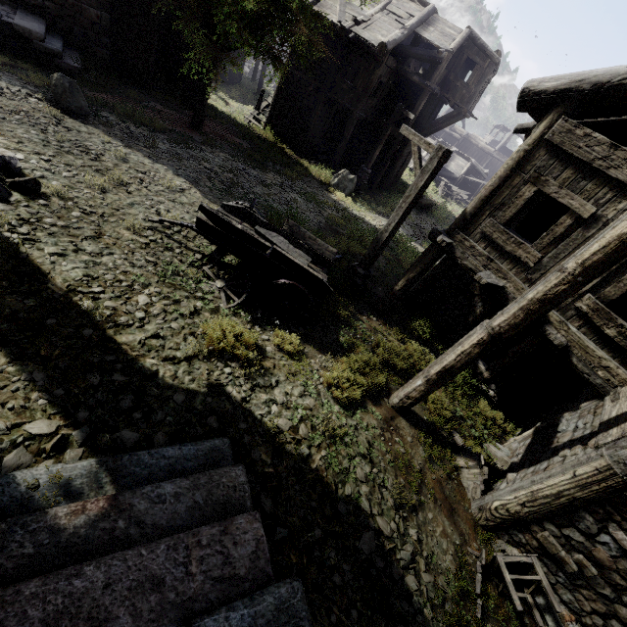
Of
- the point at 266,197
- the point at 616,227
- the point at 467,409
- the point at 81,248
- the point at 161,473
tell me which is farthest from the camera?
the point at 266,197

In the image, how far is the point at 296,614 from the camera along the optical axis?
7.63 feet

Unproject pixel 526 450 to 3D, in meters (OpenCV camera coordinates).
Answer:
(4.35, 2.79, 6.40)

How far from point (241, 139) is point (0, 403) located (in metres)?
17.1

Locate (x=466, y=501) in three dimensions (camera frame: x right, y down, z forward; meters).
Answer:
(2.73, 3.34, 5.57)

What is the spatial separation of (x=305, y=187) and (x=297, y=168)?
2.13 meters

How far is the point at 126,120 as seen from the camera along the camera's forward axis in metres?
11.4

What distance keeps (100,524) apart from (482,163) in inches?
2151

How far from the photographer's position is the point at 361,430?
5547mm

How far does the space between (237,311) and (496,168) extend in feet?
167

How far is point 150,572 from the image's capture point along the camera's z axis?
2396mm

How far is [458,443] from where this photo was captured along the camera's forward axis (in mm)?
6617

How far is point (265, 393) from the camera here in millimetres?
5113

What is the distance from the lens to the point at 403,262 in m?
14.3

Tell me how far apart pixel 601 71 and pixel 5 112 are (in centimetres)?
1304

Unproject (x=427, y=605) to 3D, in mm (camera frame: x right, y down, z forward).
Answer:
(1401, 3591, 3850)

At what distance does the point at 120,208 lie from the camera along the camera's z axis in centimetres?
705

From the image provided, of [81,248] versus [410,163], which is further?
[410,163]

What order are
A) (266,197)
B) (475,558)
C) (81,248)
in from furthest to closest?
(266,197), (81,248), (475,558)

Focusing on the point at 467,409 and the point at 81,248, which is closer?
the point at 81,248

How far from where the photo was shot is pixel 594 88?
544 centimetres

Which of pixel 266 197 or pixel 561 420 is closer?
pixel 561 420

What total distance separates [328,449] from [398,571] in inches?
66.8
